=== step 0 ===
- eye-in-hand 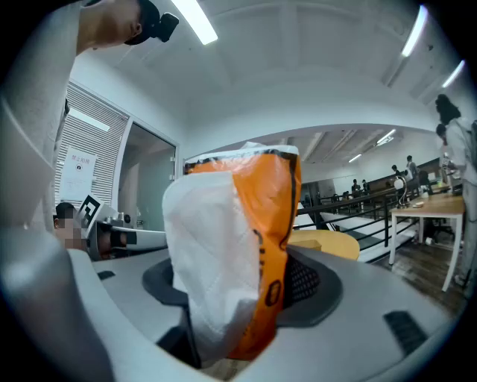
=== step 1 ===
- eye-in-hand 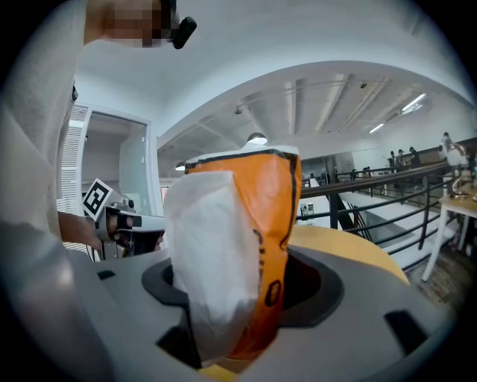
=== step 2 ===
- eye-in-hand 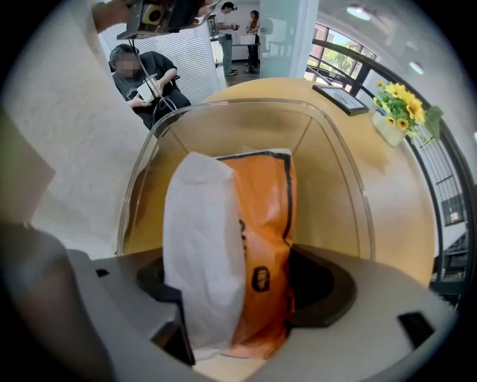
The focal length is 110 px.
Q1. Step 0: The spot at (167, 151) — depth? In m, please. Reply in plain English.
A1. The depth is 1.76 m.

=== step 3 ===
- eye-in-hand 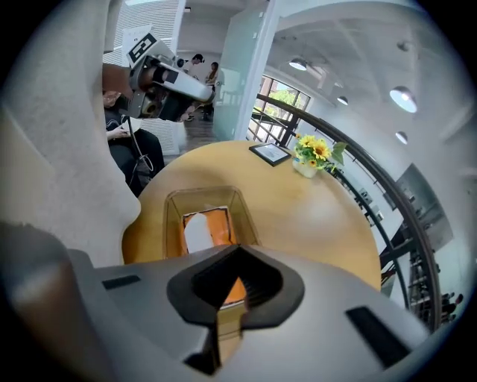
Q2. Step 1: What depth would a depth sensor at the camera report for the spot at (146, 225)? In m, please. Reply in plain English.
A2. It's 0.16 m away.

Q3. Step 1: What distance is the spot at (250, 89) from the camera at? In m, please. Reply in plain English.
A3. That's 0.95 m.

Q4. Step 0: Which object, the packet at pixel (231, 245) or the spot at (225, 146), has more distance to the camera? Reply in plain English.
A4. The spot at (225, 146) is the farther one.

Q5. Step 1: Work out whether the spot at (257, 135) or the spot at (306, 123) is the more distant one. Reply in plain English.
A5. It would be the spot at (306, 123).

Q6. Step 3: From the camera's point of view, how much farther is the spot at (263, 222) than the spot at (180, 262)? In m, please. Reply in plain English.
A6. 0.22 m farther.

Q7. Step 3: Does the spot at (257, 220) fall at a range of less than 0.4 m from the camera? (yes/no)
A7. Yes.

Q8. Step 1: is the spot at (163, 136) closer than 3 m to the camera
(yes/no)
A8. Yes.

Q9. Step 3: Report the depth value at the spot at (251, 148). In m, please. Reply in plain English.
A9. 0.52 m from the camera.

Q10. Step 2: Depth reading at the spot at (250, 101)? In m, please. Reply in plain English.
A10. Its depth is about 0.19 m.

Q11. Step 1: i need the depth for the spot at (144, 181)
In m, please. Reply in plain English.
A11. The camera is 1.31 m from the spot at (144, 181).

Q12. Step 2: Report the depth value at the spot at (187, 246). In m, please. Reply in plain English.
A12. Around 0.07 m.

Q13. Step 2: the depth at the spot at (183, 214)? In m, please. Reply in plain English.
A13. It's 0.07 m away.

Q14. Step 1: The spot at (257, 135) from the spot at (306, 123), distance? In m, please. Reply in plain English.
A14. They're about 3.51 m apart.

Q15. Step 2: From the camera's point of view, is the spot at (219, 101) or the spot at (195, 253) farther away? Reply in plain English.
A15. The spot at (219, 101) is deeper.

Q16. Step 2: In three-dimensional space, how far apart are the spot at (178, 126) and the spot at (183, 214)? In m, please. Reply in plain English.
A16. Just about 0.21 m.

